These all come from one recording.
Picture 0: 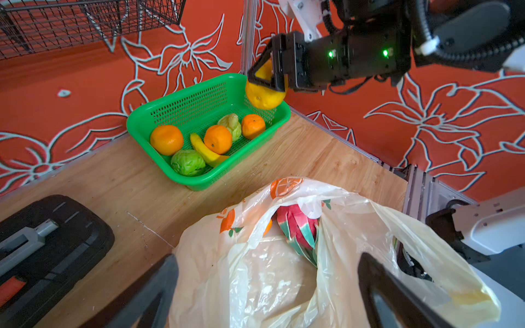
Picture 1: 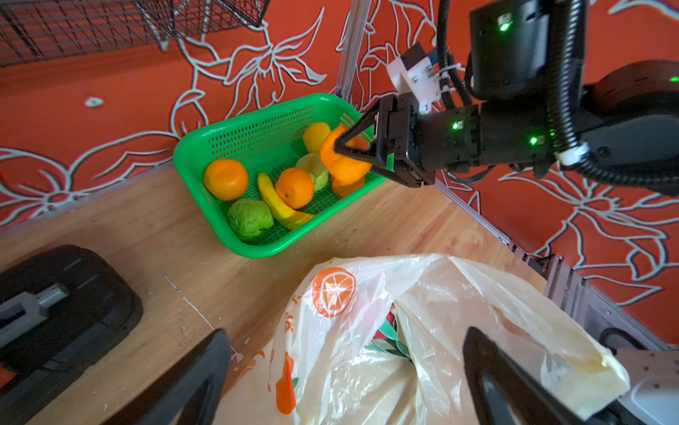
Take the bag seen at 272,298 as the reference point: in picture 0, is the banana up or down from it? Up.
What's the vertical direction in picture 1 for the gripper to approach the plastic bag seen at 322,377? Down.
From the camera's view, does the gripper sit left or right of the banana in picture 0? Right.
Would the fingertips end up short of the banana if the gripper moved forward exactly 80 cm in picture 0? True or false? False.
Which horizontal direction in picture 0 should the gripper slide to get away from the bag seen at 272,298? Left.
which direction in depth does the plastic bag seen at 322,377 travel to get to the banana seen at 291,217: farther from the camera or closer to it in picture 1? Farther.
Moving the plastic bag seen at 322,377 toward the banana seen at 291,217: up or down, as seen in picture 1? Up.
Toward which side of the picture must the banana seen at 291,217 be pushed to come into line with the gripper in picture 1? Right.
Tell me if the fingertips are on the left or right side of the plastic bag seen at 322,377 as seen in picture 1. Right.
